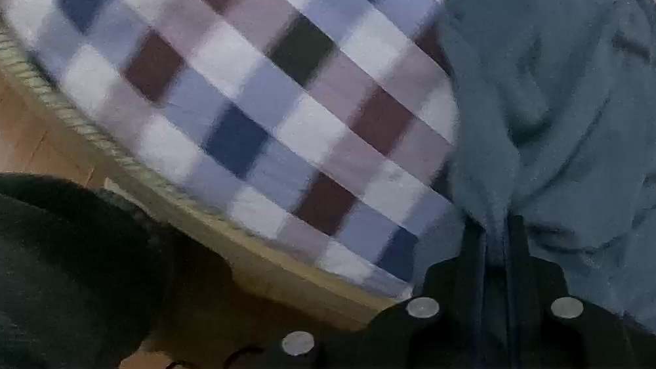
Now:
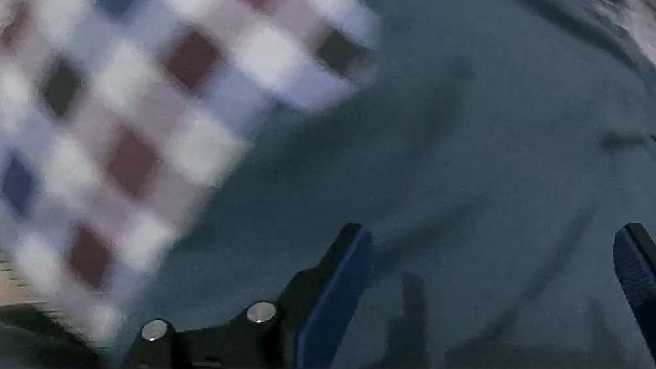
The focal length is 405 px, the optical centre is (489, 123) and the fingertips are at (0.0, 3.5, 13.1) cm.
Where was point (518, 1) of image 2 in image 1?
out of view
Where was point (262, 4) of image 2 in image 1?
out of view
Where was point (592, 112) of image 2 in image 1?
[608, 18]
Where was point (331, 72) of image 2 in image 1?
out of view
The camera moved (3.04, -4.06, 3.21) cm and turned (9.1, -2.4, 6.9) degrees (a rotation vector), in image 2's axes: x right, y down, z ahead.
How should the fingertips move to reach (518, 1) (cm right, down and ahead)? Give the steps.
Same point in image 1: out of view, so can't triangulate
Depth by eye ≈ 32.7 cm
Right of the camera ≈ 2.4 cm
Down from the camera ≈ -10.2 cm
Offset = (right, down, depth) - fingertips = (2.4, -10.2, 32.7) - (0.0, 3.5, 13.1) = (2.4, -13.7, 19.6) cm
Would the fingertips close on that exact spot? no
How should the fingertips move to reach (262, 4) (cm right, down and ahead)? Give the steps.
Same point in image 1: out of view, so can't triangulate
Depth by eye ≈ 15.2 cm
Right of the camera ≈ -10.0 cm
Down from the camera ≈ -5.2 cm
Offset = (right, down, depth) - fingertips = (-10.0, -5.2, 15.2) - (0.0, 3.5, 13.1) = (-10.0, -8.7, 2.1) cm
Would the fingertips close on that exact spot? no
